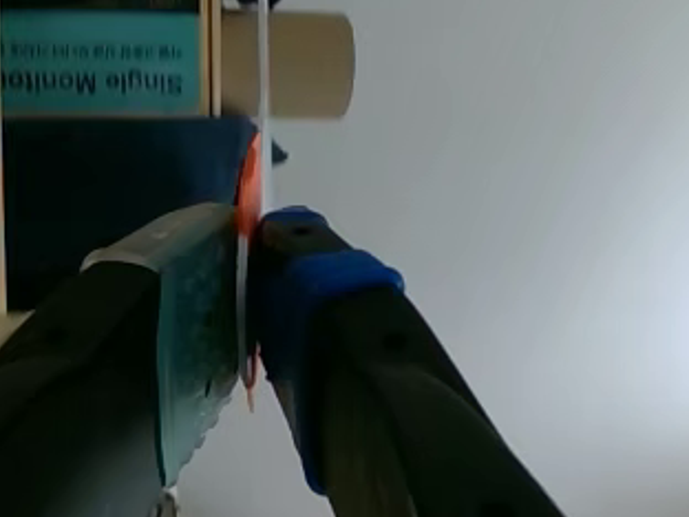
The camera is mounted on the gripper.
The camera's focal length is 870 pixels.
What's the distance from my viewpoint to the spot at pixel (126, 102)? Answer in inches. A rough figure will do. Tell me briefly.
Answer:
Looking through the camera, the spot at pixel (126, 102) is about 22 inches away.
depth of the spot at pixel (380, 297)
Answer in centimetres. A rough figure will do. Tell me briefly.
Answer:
Seen from the camera, the spot at pixel (380, 297) lies at a depth of 10 centimetres.
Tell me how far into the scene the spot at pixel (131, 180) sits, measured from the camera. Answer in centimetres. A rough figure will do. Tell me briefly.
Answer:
The spot at pixel (131, 180) appears at a camera distance of 54 centimetres.
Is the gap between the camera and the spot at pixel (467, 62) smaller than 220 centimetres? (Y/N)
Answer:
Y
